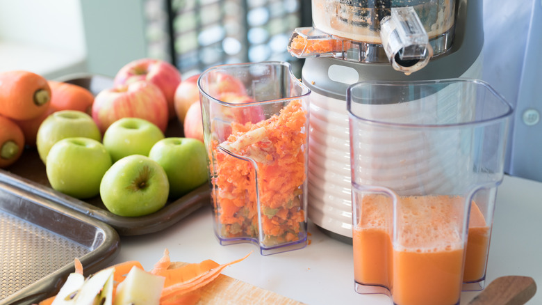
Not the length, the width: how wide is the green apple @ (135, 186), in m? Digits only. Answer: 0.064
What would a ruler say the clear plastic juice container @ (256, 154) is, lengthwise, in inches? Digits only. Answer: 6.6
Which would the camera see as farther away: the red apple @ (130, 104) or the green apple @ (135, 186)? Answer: red apple
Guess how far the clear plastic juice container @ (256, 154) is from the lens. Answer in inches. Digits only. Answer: 28.3
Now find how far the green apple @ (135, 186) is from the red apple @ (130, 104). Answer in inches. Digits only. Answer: 7.5
